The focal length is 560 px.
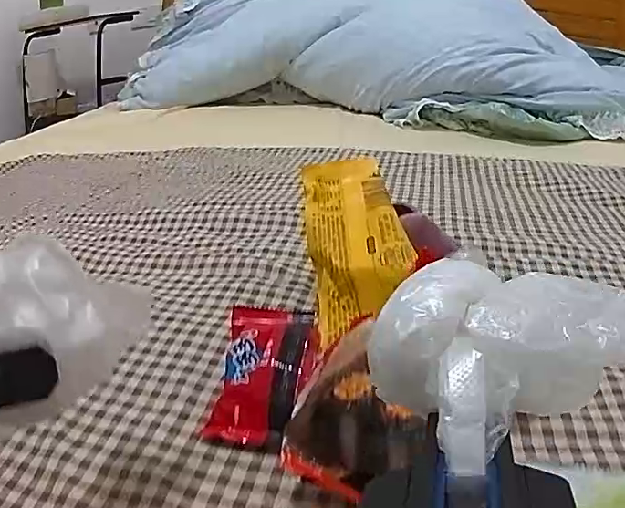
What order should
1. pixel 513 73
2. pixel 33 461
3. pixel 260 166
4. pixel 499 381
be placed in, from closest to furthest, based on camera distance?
pixel 499 381
pixel 33 461
pixel 260 166
pixel 513 73

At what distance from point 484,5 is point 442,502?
1329 mm

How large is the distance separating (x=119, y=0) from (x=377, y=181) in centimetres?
217.7

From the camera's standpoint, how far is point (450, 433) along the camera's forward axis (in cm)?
9.6

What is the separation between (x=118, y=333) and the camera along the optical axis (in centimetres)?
19.5

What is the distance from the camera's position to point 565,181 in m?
0.700

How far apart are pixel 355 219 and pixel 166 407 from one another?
185mm

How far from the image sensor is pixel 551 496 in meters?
0.082

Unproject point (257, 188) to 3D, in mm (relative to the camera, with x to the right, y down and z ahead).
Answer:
(-72, -84, 724)

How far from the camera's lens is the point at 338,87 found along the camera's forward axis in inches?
51.85

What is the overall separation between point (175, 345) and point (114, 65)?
1937 mm

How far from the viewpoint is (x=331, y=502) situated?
0.802ft

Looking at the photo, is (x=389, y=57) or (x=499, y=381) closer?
(x=499, y=381)

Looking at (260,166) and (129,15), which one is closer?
(260,166)

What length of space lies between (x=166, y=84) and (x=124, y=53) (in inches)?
26.39

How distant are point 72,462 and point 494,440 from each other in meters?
0.251

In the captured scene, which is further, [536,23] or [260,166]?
[536,23]

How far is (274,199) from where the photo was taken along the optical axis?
669mm

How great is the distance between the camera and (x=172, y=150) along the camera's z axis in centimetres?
96.7

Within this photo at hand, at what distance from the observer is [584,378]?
0.105 m

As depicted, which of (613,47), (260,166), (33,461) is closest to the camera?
(33,461)

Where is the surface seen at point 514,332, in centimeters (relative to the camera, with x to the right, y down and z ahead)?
(3.9, 1.6, 10.5)

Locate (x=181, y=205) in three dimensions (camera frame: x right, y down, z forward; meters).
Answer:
(-0.163, -0.059, 0.677)
